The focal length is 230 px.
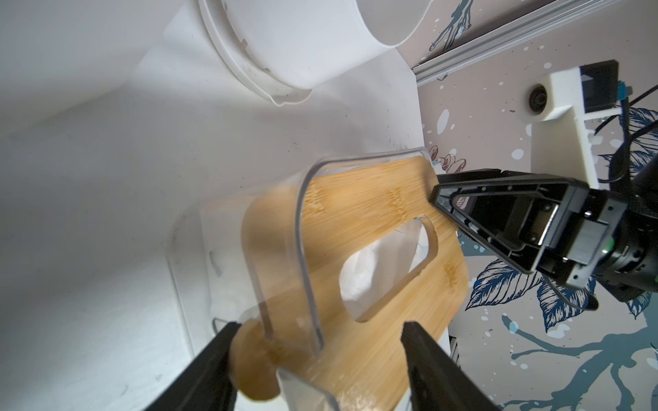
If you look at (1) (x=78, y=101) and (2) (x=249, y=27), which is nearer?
(1) (x=78, y=101)

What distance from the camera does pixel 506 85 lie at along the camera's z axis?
1.920ft

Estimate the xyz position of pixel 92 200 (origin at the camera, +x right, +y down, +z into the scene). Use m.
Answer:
(-0.109, 0.000, 0.108)

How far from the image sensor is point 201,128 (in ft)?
0.498

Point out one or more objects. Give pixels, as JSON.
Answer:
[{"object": "tissue", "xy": [359, 281]}]

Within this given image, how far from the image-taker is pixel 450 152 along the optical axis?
0.668 m

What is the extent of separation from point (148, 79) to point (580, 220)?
0.274 m

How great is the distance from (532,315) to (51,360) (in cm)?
80.2

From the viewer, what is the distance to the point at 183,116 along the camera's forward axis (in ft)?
0.472

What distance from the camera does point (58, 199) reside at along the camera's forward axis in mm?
100

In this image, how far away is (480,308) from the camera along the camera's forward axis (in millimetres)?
627

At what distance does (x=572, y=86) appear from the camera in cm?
14.8

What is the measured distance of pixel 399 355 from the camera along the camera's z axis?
118 millimetres

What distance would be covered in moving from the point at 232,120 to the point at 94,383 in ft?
0.498

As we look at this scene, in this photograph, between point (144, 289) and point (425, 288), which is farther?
point (425, 288)

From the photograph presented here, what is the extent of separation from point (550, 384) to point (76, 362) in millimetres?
850

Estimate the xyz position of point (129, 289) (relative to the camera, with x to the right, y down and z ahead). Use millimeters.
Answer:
(-98, 41, 115)

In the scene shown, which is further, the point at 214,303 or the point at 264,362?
the point at 214,303
